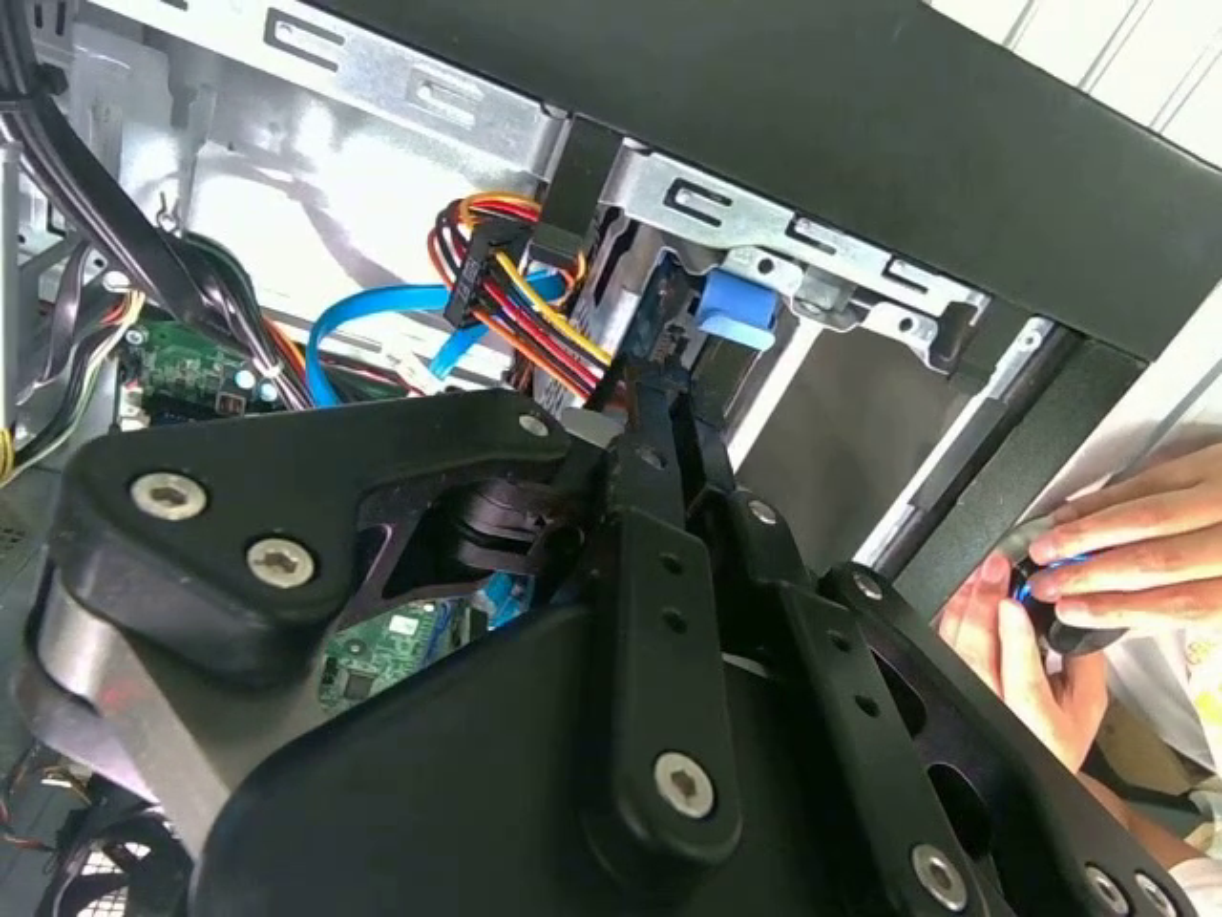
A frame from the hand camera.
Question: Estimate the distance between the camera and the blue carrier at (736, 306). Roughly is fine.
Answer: approx. 0.16 m

